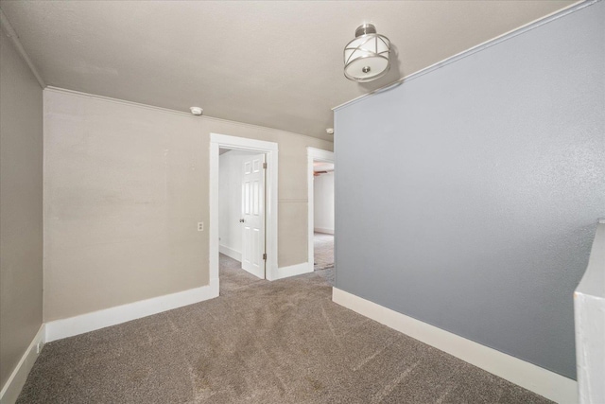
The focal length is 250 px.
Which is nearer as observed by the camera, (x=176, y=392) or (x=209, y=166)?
(x=176, y=392)

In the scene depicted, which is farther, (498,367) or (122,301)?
(122,301)

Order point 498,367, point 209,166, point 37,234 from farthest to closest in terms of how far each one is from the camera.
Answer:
point 209,166 → point 37,234 → point 498,367

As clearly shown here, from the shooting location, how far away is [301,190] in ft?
14.0

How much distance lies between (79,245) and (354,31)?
10.3 feet

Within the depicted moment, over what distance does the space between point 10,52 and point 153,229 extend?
6.00 ft

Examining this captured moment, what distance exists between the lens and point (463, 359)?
2.01 metres

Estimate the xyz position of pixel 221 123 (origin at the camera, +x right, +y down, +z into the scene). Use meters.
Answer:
(-1.10, -1.07, 3.43)

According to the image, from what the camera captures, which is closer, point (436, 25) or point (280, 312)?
point (436, 25)

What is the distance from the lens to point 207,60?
2.00 meters

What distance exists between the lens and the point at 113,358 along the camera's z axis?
6.89ft

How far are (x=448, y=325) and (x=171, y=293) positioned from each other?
116 inches

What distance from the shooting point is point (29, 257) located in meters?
2.03

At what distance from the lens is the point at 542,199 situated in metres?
1.68

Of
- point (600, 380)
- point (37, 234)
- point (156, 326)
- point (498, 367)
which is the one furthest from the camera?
point (156, 326)

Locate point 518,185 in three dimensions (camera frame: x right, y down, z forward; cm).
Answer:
(152, -11, 177)

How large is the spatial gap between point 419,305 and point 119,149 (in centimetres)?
343

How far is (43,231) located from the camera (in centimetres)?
236

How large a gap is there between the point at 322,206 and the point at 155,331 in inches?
325

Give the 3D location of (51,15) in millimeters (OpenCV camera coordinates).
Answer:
(-1512, -1122, 1518)

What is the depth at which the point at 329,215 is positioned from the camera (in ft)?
32.9

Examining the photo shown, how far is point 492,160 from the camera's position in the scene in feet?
6.17

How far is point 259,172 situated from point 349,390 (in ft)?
10.1
